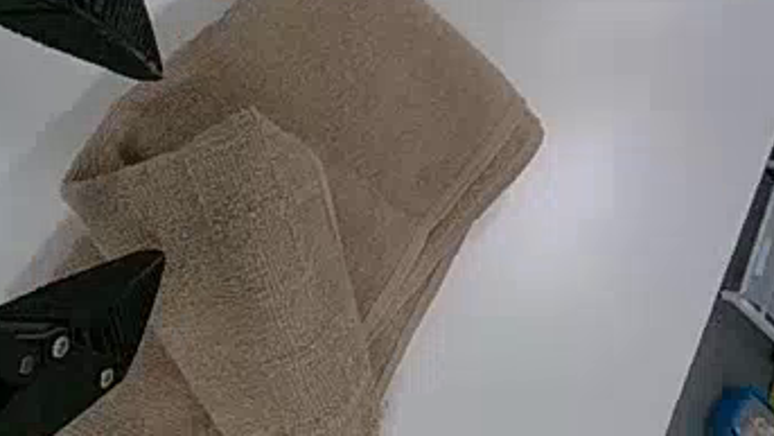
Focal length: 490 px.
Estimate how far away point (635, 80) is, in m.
0.36
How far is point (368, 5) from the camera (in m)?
0.26
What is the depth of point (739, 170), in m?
0.40
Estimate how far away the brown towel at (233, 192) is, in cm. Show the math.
Physical span: about 18.6 cm
Edges: (106, 117), (425, 305)
Span in pixels = sqrt((425 - 106)^2 + (305 - 117)^2) = 370 px
Depth = focal length * physical span / span in pixels = 490 * 18.6 / 370 = 24.6 cm
